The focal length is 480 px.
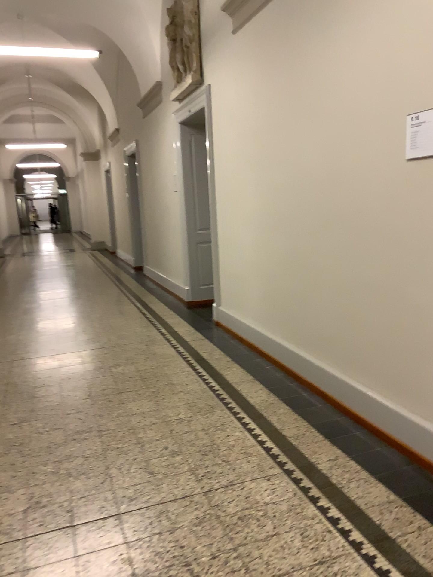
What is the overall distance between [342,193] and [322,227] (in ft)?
1.02

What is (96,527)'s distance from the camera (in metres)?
2.06

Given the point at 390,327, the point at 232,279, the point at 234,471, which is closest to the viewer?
the point at 234,471

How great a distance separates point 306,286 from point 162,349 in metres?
1.72

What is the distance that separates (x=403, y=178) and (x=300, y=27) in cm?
144

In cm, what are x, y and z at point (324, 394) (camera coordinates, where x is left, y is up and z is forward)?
(-74, -77, 326)

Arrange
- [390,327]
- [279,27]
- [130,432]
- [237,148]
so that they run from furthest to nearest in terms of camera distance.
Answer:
[237,148], [279,27], [130,432], [390,327]

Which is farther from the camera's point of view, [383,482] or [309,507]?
[383,482]

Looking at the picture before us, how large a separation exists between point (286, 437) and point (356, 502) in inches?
26.1

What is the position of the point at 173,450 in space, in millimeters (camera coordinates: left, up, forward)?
(232, -936, 2654)

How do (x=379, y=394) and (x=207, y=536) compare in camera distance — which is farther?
(x=379, y=394)

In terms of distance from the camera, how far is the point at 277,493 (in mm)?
2229

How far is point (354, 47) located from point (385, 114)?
489 millimetres

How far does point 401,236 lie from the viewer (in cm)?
244

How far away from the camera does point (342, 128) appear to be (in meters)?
2.81

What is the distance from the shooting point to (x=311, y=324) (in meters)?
3.40

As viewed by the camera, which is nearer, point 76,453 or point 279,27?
point 76,453

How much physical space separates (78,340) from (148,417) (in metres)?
2.04

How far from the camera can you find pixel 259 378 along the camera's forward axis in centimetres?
367

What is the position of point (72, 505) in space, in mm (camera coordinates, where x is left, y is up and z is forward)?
(666, -1035, 2221)

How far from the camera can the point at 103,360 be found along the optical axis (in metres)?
4.26

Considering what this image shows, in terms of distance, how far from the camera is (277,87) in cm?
350

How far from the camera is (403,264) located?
244 cm
